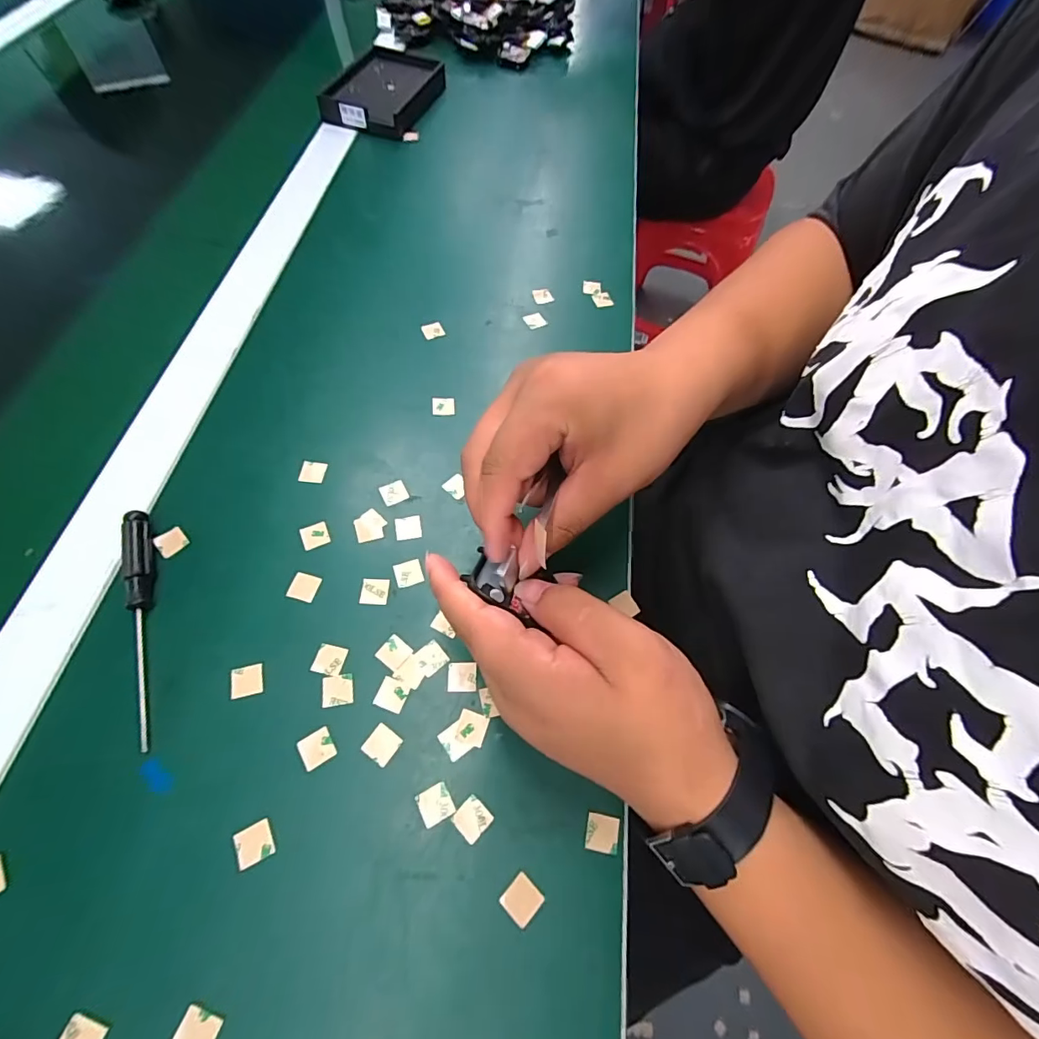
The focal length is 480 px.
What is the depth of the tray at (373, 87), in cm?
52.9
